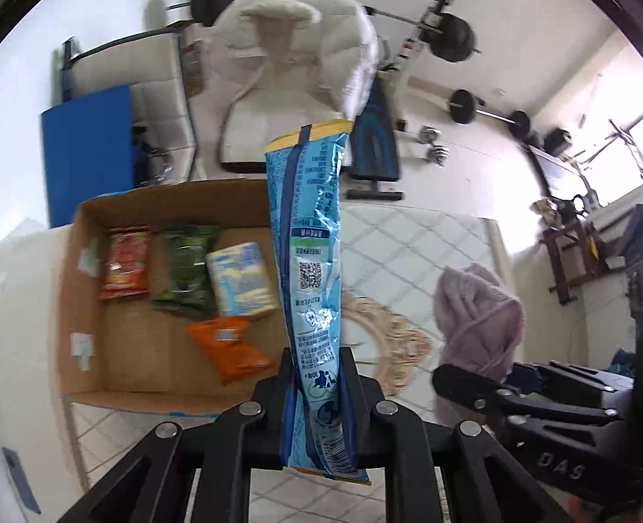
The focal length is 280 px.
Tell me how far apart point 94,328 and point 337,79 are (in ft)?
3.168

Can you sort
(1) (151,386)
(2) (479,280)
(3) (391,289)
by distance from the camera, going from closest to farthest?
(2) (479,280) → (1) (151,386) → (3) (391,289)

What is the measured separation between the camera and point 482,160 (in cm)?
164.8

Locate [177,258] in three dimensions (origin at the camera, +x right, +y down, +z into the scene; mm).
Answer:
(-181, -7, 314)

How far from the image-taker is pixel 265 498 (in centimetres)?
27.5

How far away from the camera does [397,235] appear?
1.449 ft

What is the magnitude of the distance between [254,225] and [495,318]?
0.328m

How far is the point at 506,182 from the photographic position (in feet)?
5.393

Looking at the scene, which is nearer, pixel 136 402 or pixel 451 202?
pixel 136 402

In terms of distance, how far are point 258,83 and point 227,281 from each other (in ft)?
2.864

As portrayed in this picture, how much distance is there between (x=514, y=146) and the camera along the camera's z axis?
1.872 metres

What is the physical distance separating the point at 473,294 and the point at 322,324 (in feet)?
0.289

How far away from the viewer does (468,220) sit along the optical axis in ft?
1.604

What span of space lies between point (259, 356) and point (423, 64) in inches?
86.18

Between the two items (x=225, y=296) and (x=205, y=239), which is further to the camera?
(x=205, y=239)

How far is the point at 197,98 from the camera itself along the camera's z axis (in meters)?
1.332

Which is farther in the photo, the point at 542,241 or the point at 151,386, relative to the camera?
the point at 542,241

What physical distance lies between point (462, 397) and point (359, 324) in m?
0.272

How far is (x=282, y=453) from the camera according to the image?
0.062m

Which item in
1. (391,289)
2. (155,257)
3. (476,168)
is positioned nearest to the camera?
(155,257)

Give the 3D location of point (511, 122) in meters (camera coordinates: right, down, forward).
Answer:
(1.757, -1.328, 1.867)

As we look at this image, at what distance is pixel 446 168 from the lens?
150.9 cm

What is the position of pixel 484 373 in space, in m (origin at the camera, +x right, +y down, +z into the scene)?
(0.090, 0.059, 0.122)
